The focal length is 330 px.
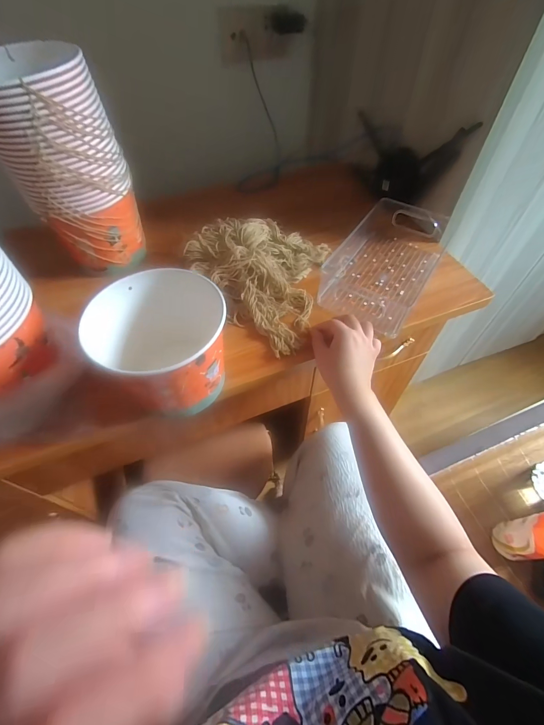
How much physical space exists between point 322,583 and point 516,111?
0.765m

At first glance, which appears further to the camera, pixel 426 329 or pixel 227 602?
pixel 426 329

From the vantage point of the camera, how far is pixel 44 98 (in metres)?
0.394

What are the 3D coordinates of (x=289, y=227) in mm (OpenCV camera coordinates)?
(40, -303, 751)

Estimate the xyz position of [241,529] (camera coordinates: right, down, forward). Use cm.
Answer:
(-5.2, 28.3, 56.3)

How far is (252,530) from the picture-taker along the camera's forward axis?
570mm

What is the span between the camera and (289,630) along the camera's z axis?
44.5 centimetres

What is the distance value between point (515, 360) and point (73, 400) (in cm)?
149.6

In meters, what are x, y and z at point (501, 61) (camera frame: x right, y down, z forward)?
(0.320, -0.420, 0.465)

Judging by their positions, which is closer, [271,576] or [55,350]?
[55,350]

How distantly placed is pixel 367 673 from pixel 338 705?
0.106 feet

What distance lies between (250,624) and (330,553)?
157 mm

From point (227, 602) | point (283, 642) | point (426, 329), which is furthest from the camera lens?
point (426, 329)

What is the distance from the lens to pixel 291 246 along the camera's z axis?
23.86 inches

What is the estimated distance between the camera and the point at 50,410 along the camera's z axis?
0.453 m

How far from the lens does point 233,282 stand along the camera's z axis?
56.1 centimetres

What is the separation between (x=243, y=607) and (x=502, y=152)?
839mm

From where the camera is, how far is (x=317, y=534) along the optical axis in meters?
0.523

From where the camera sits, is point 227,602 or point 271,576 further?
point 271,576

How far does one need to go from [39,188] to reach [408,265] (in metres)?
0.604

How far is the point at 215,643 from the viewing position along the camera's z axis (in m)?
0.457

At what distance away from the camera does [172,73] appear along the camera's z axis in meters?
0.644

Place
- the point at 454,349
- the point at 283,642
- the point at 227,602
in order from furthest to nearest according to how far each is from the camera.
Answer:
the point at 454,349 → the point at 227,602 → the point at 283,642
